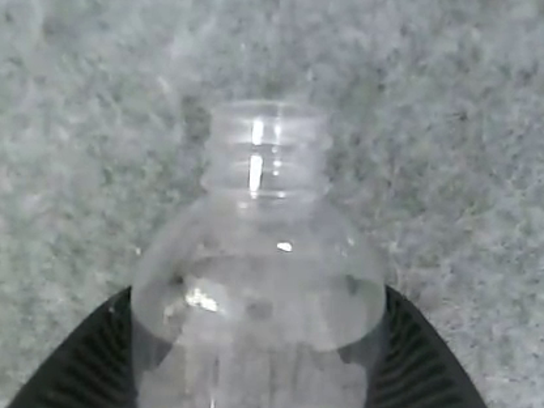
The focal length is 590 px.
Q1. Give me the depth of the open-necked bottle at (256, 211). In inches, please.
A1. Approximately 4.2 in.

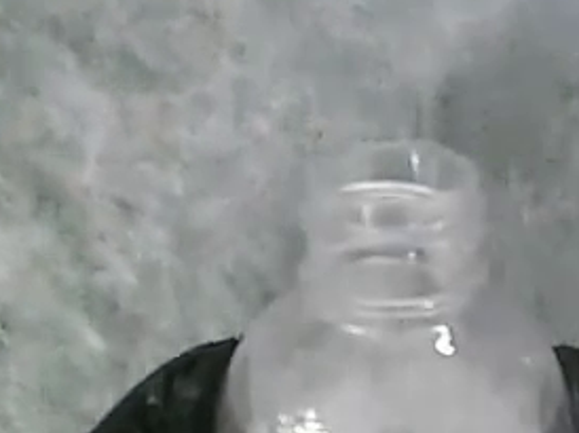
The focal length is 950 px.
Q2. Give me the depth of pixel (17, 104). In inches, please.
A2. Approximately 5.1 in.

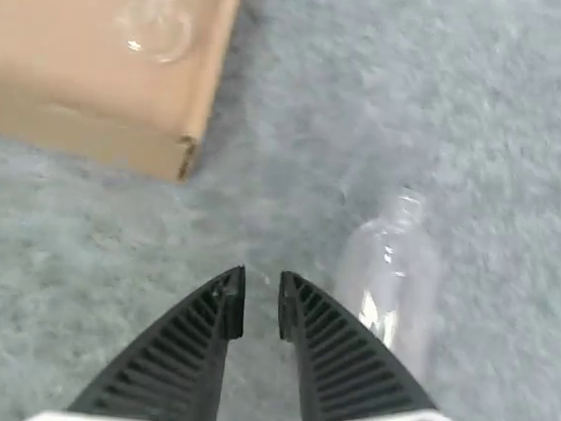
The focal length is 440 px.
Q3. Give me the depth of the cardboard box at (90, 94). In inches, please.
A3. Approximately 7.7 in.

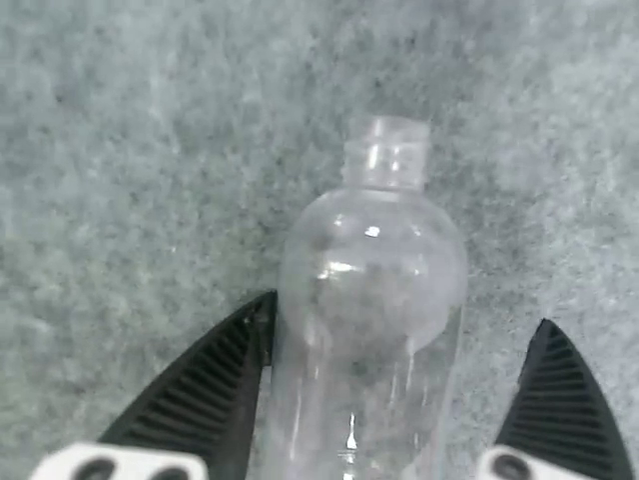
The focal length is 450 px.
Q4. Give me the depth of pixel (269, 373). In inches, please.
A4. Approximately 4.9 in.

